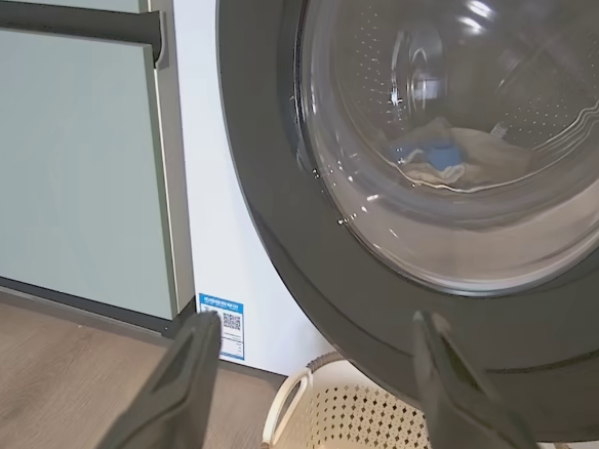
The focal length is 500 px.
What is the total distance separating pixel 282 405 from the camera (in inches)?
19.83

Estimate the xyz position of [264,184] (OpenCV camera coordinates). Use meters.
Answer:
(-0.036, -0.041, 0.525)

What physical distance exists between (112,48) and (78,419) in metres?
0.48

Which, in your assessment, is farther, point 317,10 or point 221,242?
point 221,242

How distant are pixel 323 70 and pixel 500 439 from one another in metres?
0.46

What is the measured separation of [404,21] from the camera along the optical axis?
46.6 cm

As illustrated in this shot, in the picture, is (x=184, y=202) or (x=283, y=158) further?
(x=184, y=202)

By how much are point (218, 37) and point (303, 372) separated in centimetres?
35.3

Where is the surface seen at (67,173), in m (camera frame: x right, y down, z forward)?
(-0.289, -0.063, 0.649)

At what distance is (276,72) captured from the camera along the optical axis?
1.578 feet

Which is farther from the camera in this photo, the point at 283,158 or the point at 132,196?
the point at 132,196

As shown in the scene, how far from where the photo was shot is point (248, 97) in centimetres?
49.5

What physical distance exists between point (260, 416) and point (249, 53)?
0.47m

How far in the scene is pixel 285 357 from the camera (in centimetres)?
69.4

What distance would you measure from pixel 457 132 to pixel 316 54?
15.4 cm

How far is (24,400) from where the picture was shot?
0.71 metres

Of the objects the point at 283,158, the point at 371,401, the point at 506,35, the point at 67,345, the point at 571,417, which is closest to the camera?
the point at 571,417

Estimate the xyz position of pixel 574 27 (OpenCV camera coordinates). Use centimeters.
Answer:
(22.6, -16.3, 41.4)

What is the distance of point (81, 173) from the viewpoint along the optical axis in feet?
2.10

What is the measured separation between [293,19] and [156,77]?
171 millimetres

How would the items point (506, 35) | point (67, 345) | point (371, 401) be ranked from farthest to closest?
1. point (67, 345)
2. point (371, 401)
3. point (506, 35)

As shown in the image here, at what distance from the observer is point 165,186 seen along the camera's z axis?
0.61 meters

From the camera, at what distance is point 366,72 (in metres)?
0.49
